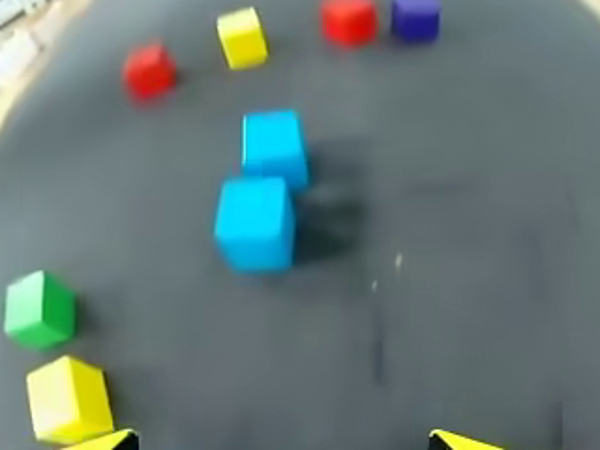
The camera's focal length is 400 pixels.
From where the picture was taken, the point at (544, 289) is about 16.7 centimetres away.
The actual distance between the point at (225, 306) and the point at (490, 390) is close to 12.9 centimetres.
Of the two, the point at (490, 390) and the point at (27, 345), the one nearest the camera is the point at (490, 390).
